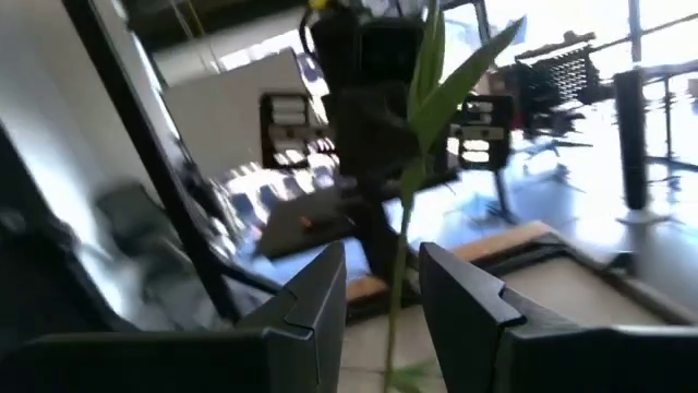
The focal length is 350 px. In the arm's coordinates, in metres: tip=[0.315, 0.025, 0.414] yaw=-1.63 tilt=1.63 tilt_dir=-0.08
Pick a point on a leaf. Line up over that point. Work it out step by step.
Leaf: pixel (428, 120)
Spot straight below the gripper: below the picture
Gap right in the picture ≈ 0.036 m
Gap up in the picture ≈ 0.088 m
Picture right, in the arm's axes = (cos(yaw), sin(yaw)) = (cos(-1.63), sin(-1.63)) = (-0.059, -0.998)
Picture up, in the arm's axes = (-sin(yaw), cos(yaw)) = (0.998, -0.059)
Move = gap right * picture right + gap up * picture up = 0.036 * (-0.059, -0.998) + 0.088 * (0.998, -0.059) = (0.086, -0.041) m
Goal = tip + move = (0.315, 0.025) + (0.086, -0.041) = (0.401, -0.016) m
Length of the move = sqrt(0.086^2 + (-0.041)^2) = 0.095 m
Lined up to begin with (within 0.02 m)? 0.095 >= 0.02, so no
